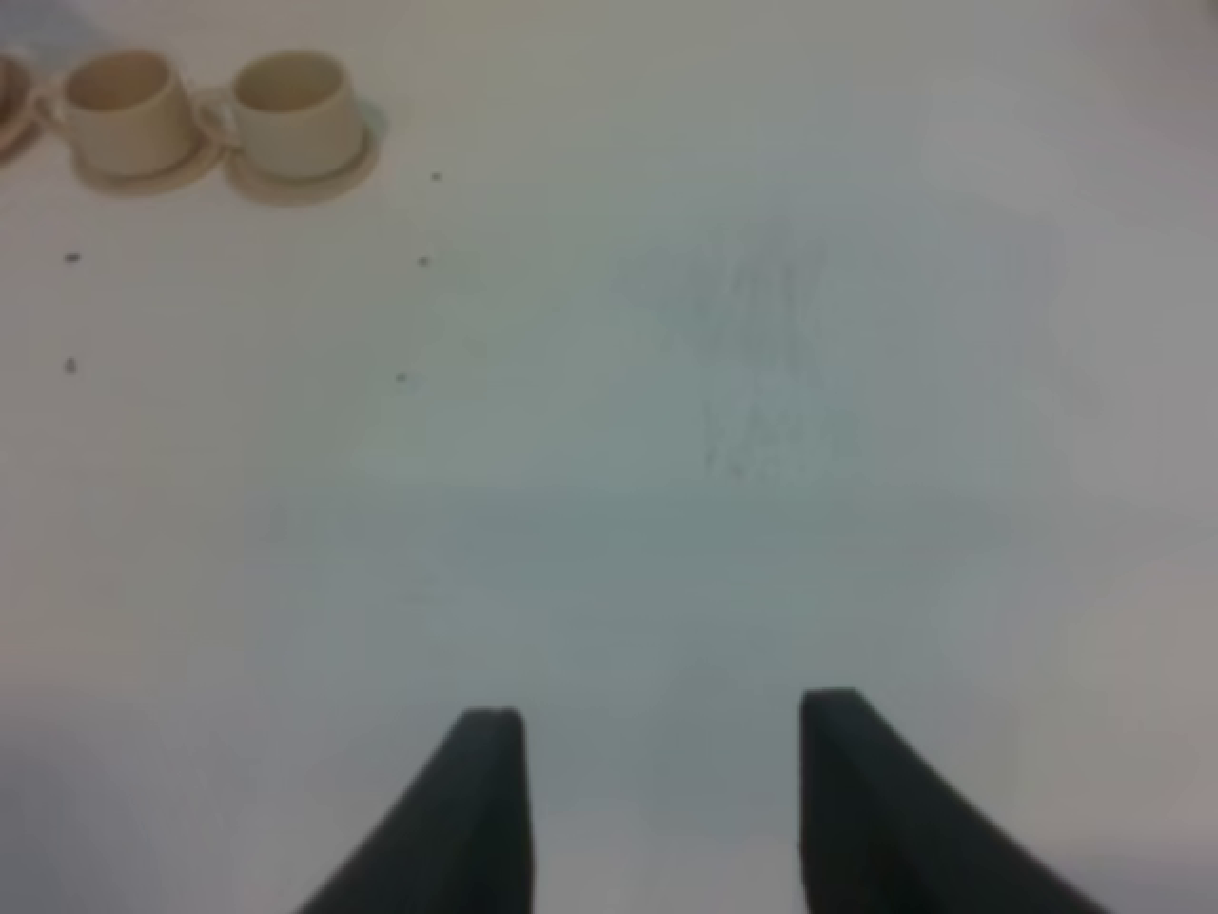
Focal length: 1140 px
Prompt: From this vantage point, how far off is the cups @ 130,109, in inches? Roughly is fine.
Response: 19 inches

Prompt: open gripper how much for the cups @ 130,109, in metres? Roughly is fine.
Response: 0.05 metres

